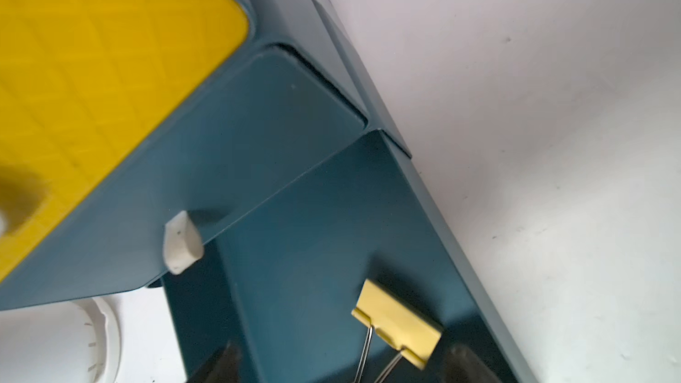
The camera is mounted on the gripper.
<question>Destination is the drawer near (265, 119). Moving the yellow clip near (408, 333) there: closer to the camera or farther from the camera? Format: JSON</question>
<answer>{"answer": "closer"}</answer>
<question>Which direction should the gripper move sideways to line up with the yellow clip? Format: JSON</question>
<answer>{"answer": "right"}</answer>
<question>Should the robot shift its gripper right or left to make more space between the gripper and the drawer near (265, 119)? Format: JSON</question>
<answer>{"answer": "right"}</answer>
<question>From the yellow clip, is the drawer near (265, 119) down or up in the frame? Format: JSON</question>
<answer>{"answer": "up"}</answer>
